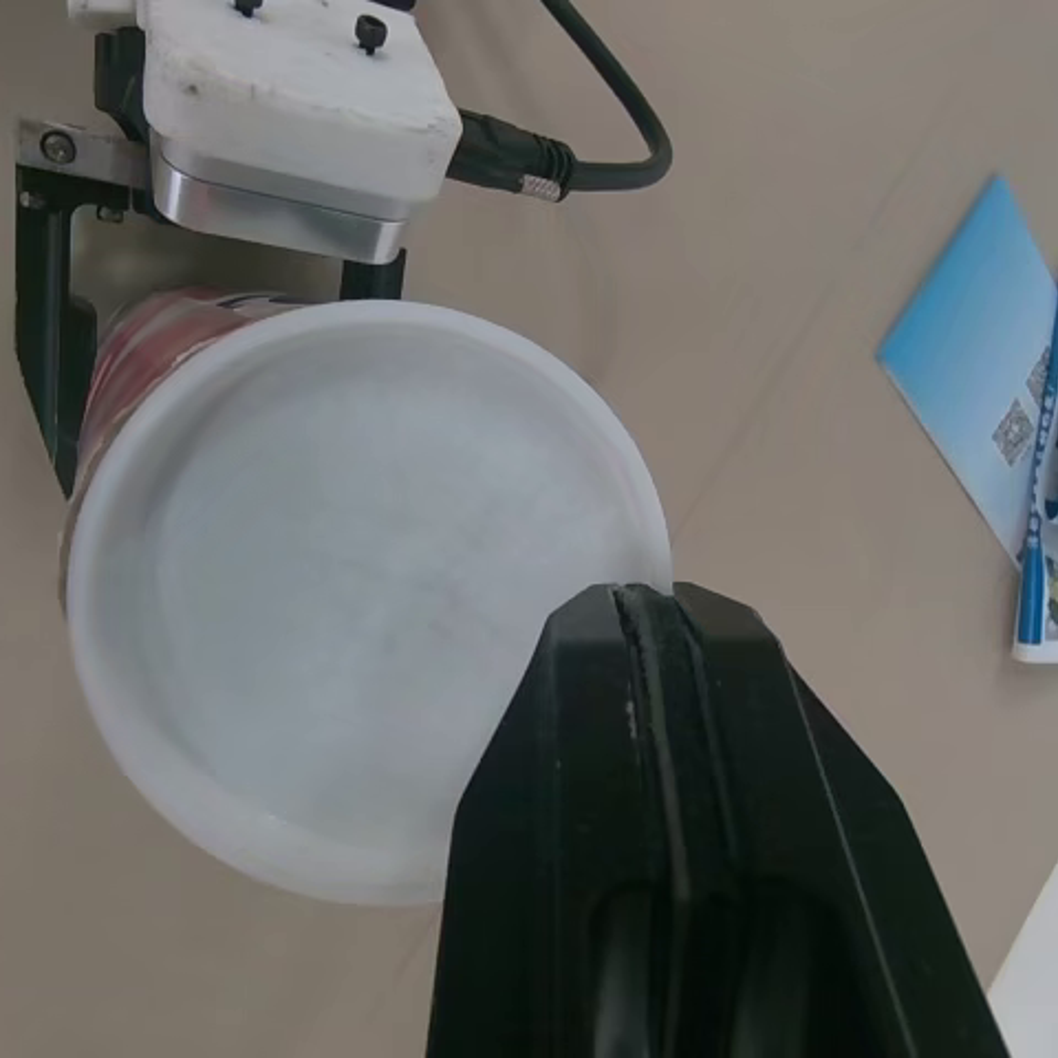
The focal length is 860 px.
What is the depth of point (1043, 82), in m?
0.382
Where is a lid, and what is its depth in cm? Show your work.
Pixel: (351, 598)
Edges: (167, 816), (521, 338)
Span in the image = √((521 − 167)² + (816 − 338)²) = 595 px
True span ≈ 6.6 cm
Distance = focal length × true span ÷ span in the image = 860 × 6.6 ÷ 595 = 9.5 cm
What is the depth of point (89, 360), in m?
0.194
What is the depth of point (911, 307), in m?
0.363
